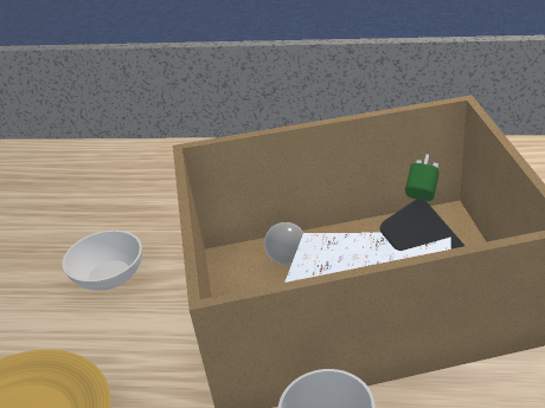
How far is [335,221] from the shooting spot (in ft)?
3.309

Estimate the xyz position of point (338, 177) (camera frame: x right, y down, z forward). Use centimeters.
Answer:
(9.0, -3.6, 96.4)

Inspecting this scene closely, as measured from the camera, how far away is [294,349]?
724mm

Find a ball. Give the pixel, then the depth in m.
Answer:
(282,243), 0.918 m

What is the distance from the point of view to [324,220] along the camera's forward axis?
1.004 m

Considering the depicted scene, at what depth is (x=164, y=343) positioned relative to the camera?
0.869 meters

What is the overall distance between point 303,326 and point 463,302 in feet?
0.562

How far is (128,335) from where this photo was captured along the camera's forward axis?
0.887 meters

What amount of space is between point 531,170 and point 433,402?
0.929ft

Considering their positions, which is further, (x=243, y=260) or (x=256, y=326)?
(x=243, y=260)

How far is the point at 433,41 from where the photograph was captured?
3.811 feet

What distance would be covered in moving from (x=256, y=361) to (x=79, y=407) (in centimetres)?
21.8

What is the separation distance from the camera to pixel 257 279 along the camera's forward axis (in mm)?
936

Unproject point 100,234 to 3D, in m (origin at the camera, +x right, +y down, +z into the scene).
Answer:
(-0.236, 0.043, 0.997)

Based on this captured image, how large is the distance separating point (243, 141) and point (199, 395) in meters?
0.318

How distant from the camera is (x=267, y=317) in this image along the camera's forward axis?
2.266 feet
